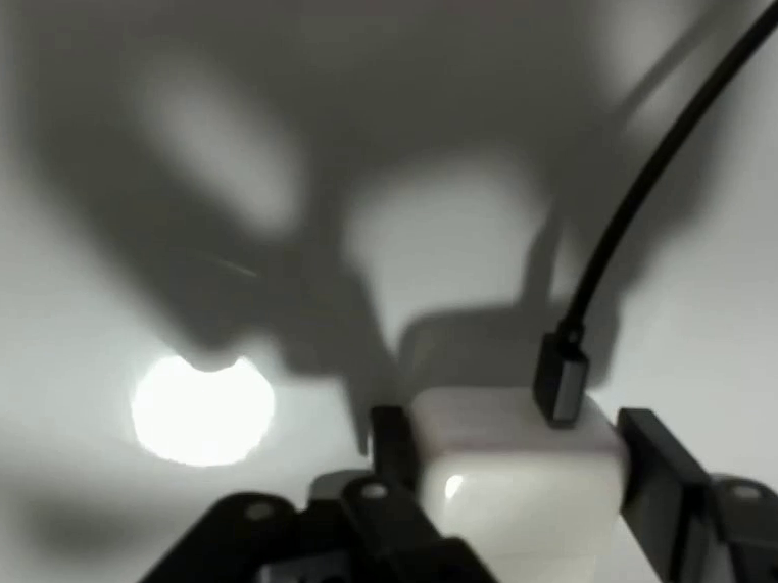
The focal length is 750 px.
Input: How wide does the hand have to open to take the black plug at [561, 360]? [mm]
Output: Around 10 mm.
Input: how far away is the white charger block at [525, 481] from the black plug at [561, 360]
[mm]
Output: Around 25 mm.
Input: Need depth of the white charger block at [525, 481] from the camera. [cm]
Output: Around 15 cm.
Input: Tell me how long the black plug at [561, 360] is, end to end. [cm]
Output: Around 2 cm.
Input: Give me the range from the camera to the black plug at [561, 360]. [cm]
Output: Around 15 cm.
